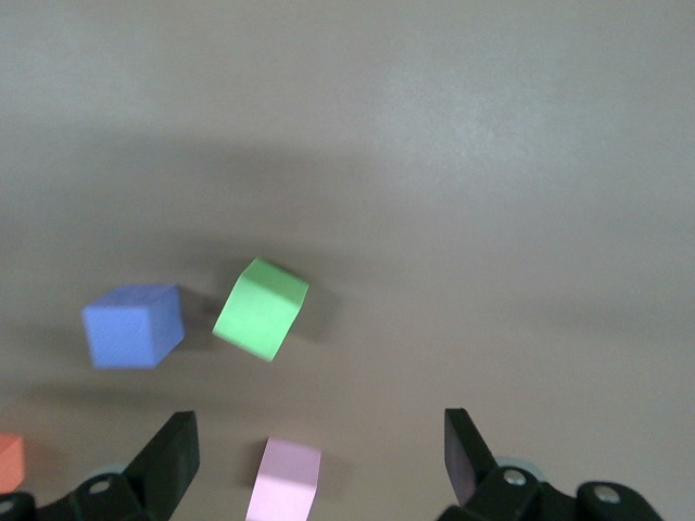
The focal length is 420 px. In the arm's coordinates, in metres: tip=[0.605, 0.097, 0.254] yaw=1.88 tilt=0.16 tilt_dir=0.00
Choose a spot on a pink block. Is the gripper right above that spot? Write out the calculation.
Pink block: at (286, 485)
Where the gripper would land: (348, 254)
Error right in the picture: about -0.064 m
Error up in the picture: about -0.228 m
Picture right, in the arm's axes = (cos(yaw), sin(yaw)) = (cos(1.88), sin(1.88)) = (-0.304, 0.953)
Picture up, in the arm's axes = (-sin(yaw), cos(yaw)) = (-0.953, -0.304)
Move = error right * picture right + error up * picture up = -0.064 * (-0.304, 0.953) + (-0.228) * (-0.953, -0.304) = (0.237, 0.008) m
Target = tip + move = (0.605, 0.097) + (0.237, 0.008) = (0.842, 0.105) m
Distance to move = sqrt(0.237^2 + 0.008^2) = 0.237 m
Lined up (within 0.02 m)? 0.237 >= 0.02, so no
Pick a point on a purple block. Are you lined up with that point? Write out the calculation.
Purple block: at (134, 326)
Where the gripper would land: (348, 254)
Error right in the picture: about -0.189 m
Error up in the picture: about -0.050 m
Picture right, in the arm's axes = (cos(yaw), sin(yaw)) = (cos(1.88), sin(1.88)) = (-0.304, 0.953)
Picture up, in the arm's axes = (-sin(yaw), cos(yaw)) = (-0.953, -0.304)
Move = error right * picture right + error up * picture up = -0.189 * (-0.304, 0.953) + (-0.050) * (-0.953, -0.304) = (0.105, -0.165) m
Target = tip + move = (0.605, 0.097) + (0.105, -0.165) = (0.710, -0.068) m
Distance to move = sqrt(0.105^2 + (-0.165)^2) = 0.196 m
Lined up (within 0.02 m)? 0.196 >= 0.02, so no
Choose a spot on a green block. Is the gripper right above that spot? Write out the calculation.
Green block: at (262, 308)
Where the gripper would land: (348, 254)
Error right in the picture: about -0.074 m
Error up in the picture: about -0.033 m
Picture right, in the arm's axes = (cos(yaw), sin(yaw)) = (cos(1.88), sin(1.88)) = (-0.304, 0.953)
Picture up, in the arm's axes = (-sin(yaw), cos(yaw)) = (-0.953, -0.304)
Move = error right * picture right + error up * picture up = -0.074 * (-0.304, 0.953) + (-0.033) * (-0.953, -0.304) = (0.054, -0.060) m
Target = tip + move = (0.605, 0.097) + (0.054, -0.060) = (0.659, 0.037) m
Distance to move = sqrt(0.054^2 + (-0.060)^2) = 0.081 m
Lined up (within 0.02 m)? 0.081 >= 0.02, so no
